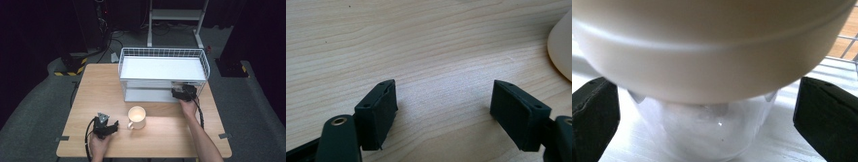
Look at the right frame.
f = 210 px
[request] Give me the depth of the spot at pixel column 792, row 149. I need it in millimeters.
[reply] 135 mm
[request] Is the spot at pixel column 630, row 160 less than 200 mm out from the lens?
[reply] Yes
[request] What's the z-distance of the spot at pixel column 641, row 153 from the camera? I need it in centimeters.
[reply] 12.6 cm
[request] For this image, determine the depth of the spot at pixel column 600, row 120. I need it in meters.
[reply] 0.074 m
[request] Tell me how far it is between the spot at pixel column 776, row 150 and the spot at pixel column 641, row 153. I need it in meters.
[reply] 0.082 m
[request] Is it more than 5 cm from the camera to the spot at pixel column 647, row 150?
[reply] Yes
